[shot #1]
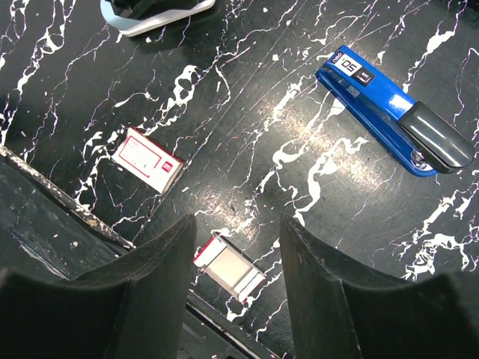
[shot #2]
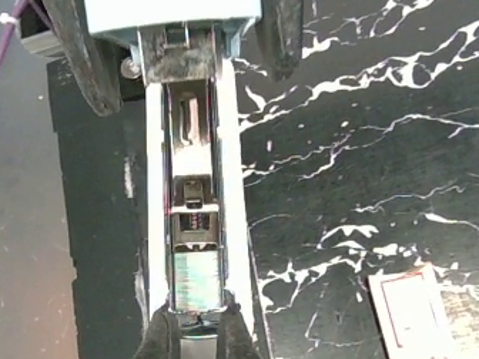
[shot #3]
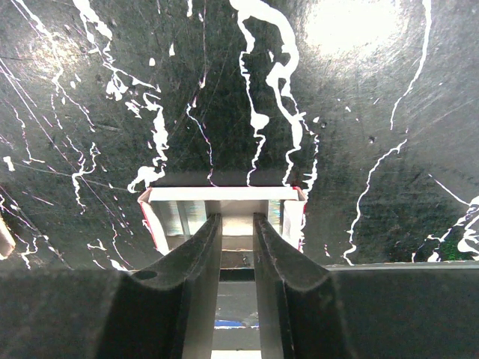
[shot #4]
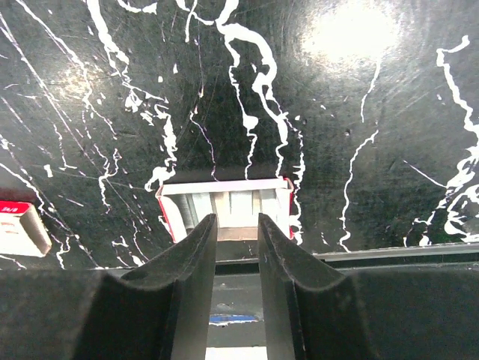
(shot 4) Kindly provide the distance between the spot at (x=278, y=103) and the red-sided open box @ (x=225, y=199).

6.1 centimeters.

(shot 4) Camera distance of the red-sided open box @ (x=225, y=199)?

16.3 centimeters.

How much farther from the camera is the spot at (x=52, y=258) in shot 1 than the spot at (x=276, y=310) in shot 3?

27.9 centimeters.

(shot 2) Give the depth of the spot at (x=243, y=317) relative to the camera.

13.4 centimeters.

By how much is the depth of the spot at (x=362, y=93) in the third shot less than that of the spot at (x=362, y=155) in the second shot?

28.8 centimeters.

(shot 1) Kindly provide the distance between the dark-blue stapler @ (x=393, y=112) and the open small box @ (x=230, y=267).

21.6 centimeters.

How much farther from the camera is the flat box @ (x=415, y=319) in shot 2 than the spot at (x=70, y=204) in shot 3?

19.1 centimeters.

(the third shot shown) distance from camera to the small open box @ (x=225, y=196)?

13.3 centimeters.

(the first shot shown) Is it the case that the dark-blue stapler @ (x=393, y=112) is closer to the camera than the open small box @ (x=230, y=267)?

Yes.

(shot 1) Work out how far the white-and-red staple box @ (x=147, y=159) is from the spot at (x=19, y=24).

21.4 centimeters.

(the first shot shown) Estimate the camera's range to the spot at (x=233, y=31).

30.0 centimeters.

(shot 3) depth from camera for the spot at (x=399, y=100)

10.5 centimeters.

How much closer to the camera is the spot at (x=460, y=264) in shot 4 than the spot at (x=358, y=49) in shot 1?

9.1 centimeters.

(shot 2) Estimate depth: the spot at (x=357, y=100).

40.6 centimeters.

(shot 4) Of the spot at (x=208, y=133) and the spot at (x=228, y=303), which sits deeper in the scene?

The spot at (x=228, y=303).

